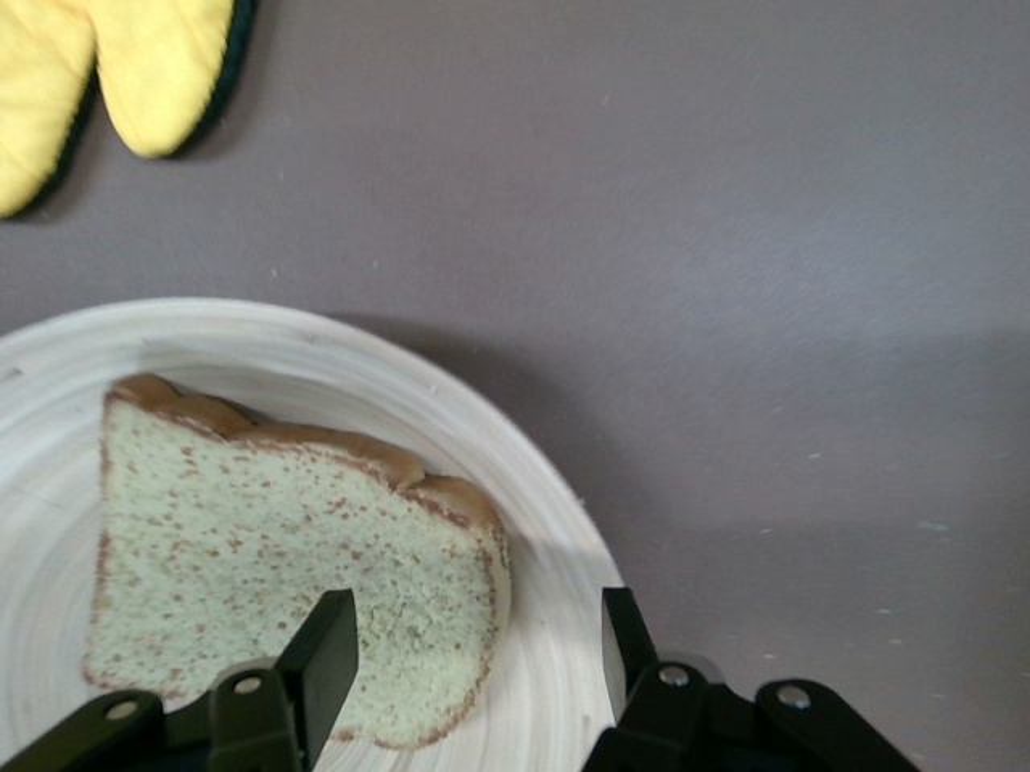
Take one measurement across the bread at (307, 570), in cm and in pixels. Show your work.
Physical size ~ 13.9 cm
Edge pixels: (104, 526), (508, 614)
Size in pixels = sqrt((508 - 104)**2 + (614 - 526)**2) = 413 px
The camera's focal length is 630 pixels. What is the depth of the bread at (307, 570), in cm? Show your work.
Distance = focal length * physical size / size in pixels = 630 * 13.9 / 413 = 21.2 cm
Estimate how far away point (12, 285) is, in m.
0.241
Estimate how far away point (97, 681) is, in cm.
21.9
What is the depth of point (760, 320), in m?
0.228
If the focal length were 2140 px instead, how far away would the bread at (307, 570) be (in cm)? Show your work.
Distance = focal length * physical size / size in pixels = 2140 * 13.9 / 413 = 72.0 cm
